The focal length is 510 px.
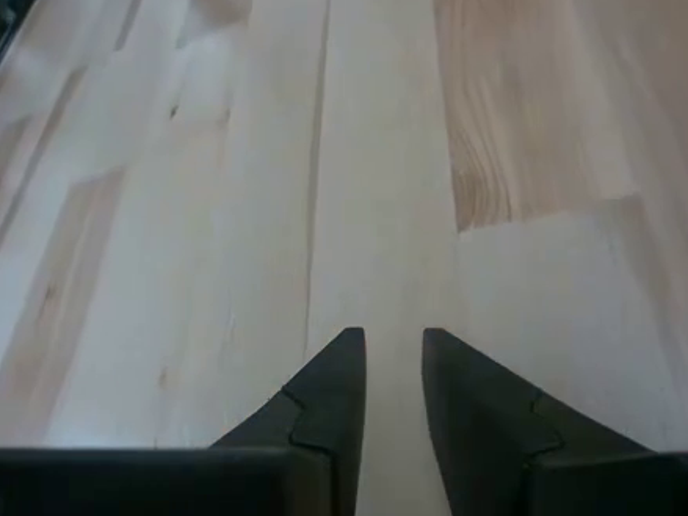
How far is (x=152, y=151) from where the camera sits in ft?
0.729

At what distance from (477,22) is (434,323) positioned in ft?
0.360

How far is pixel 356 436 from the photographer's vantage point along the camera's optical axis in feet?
0.269

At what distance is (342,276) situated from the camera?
14.5 centimetres

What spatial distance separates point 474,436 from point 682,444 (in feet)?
0.155

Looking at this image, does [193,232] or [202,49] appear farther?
[202,49]

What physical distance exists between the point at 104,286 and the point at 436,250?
12.7 cm

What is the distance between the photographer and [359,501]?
113 millimetres

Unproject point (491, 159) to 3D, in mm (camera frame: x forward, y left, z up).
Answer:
(143, -41, 28)

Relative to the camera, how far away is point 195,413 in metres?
0.144

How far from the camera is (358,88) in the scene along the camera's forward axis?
7.19 inches

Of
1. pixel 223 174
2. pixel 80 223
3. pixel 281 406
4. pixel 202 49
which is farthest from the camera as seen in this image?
pixel 202 49

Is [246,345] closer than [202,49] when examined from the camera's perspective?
Yes

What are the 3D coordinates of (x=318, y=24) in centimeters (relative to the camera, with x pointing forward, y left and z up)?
(21.5, 1.1, 9.9)

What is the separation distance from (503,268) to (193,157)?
13.6 cm

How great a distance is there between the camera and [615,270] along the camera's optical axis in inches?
4.46

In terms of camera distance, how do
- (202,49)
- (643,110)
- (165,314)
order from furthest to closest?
(202,49)
(165,314)
(643,110)

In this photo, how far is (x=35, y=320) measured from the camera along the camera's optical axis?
19.9 cm

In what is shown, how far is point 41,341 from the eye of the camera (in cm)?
19.1

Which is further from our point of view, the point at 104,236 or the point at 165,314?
the point at 104,236

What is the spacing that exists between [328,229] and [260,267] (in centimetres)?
2.5

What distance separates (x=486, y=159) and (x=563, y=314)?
0.051 metres

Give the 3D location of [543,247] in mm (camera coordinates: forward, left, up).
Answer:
(123, -48, 3)
